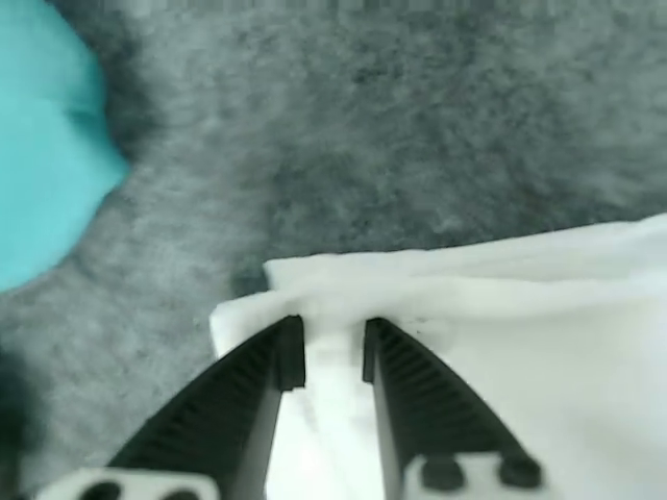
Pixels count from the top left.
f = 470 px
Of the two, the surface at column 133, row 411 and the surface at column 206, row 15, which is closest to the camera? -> surface at column 206, row 15
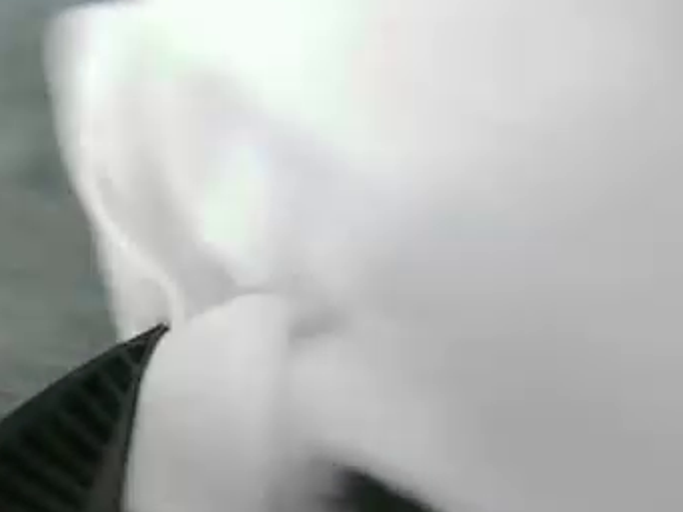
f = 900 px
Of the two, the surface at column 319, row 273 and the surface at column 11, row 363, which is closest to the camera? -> surface at column 11, row 363
